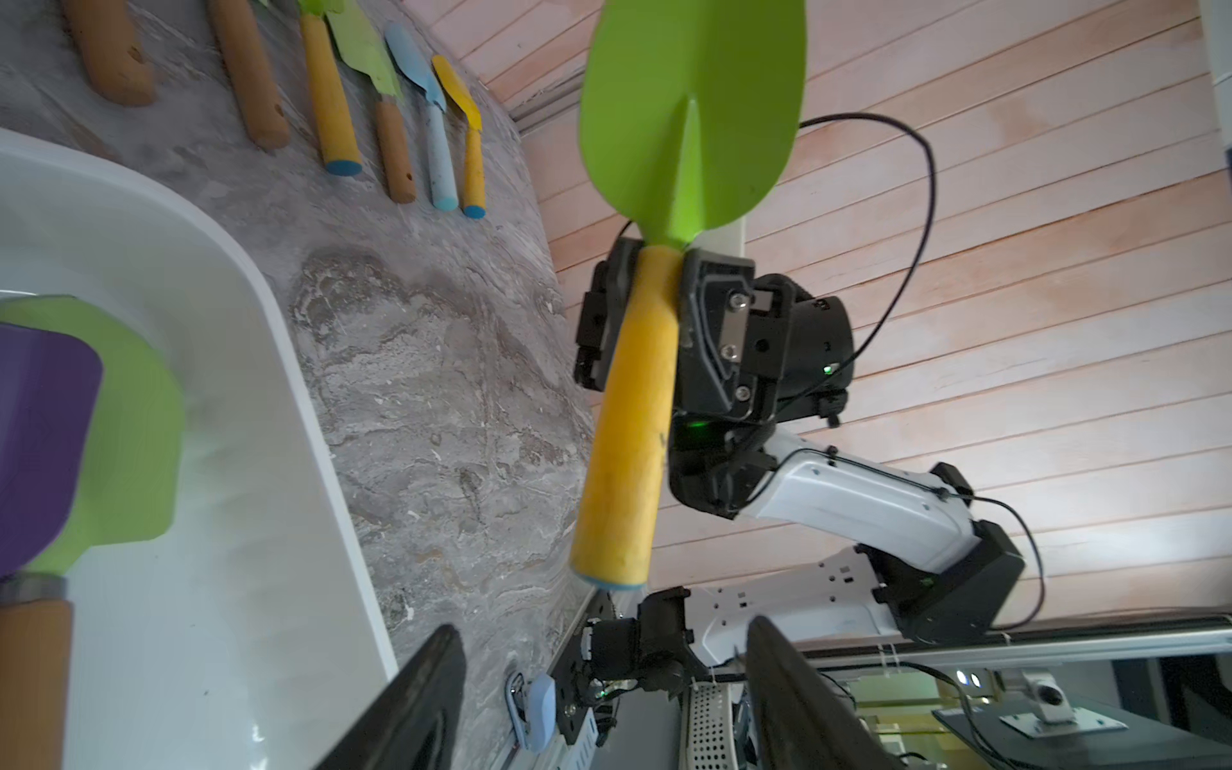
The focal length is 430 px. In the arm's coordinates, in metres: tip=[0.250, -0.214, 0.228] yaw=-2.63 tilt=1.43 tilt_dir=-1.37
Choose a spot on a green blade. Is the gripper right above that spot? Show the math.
Green blade: pixel (693, 114)
Spot straight below the gripper: (91, 716)
Gap right in the image ≈ -0.042 m, ignoring height (the point only appears right of the landing spot because of the viewpoint)
Gap up in the image ≈ 0.131 m
Image right, in the arm's axes = (cos(yaw), sin(yaw)) = (cos(-2.63), sin(-2.63)) = (-0.872, -0.490)
Image up, in the arm's axes = (-sin(yaw), cos(yaw)) = (0.490, -0.872)
Move = gap right · image right + gap up · image up = -0.042 · (-0.872, -0.490) + 0.131 · (0.490, -0.872) = (0.101, -0.094) m
Goal = tip + move = (0.250, -0.214) + (0.101, -0.094) = (0.351, -0.308) m
Length of the move = √(0.101² + (-0.094)²) = 0.138 m
Lined up (within 0.02 m)? 0.138 ≥ 0.02, so no
